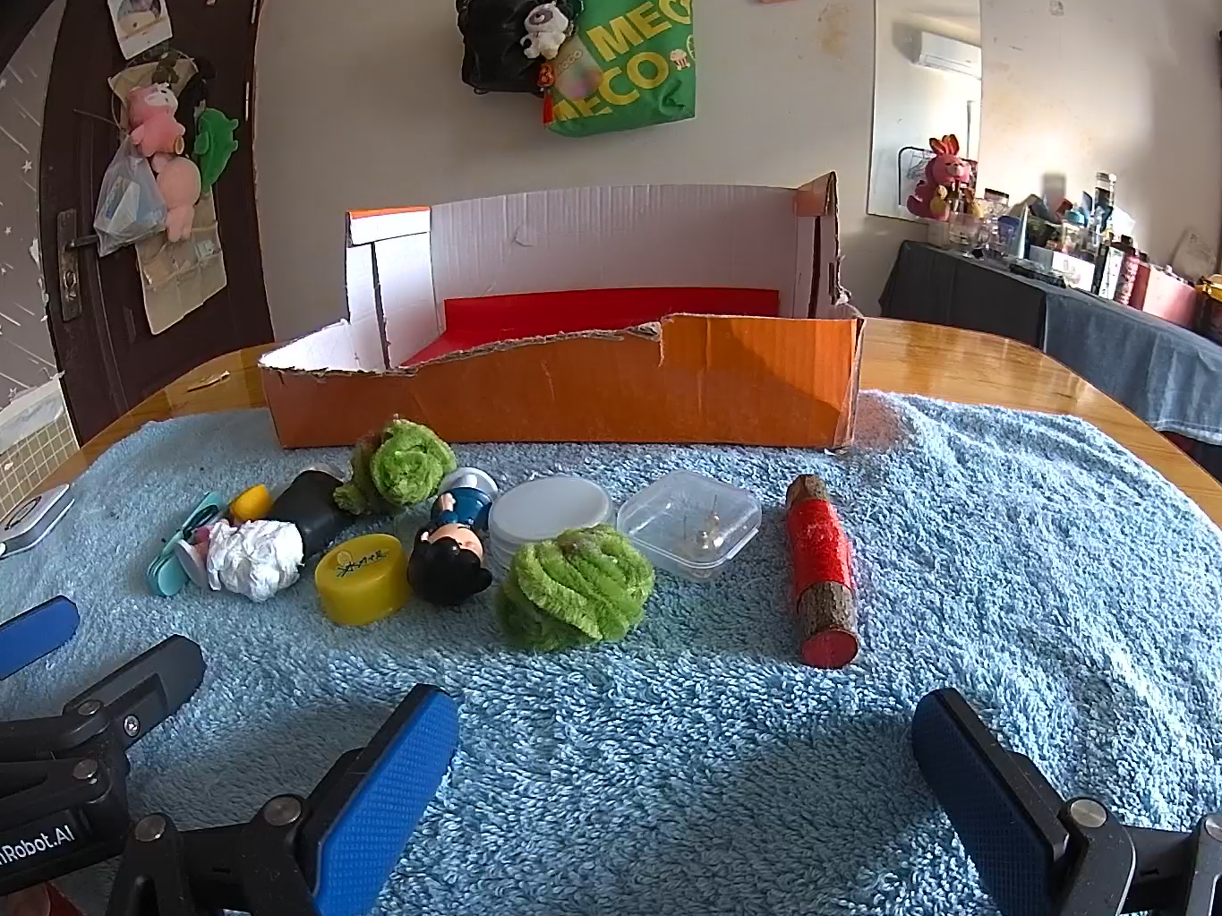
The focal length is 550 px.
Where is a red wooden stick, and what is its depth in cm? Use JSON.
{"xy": [821, 570], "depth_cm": 13.8}
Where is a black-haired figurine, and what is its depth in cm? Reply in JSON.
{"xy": [451, 557], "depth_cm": 14.0}
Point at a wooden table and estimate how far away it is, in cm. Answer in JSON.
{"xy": [1000, 360], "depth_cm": 39.4}
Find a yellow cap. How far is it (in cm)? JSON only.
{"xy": [362, 577], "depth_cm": 13.7}
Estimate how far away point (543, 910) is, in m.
0.080
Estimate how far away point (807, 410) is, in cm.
20.9
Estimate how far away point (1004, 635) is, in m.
0.132
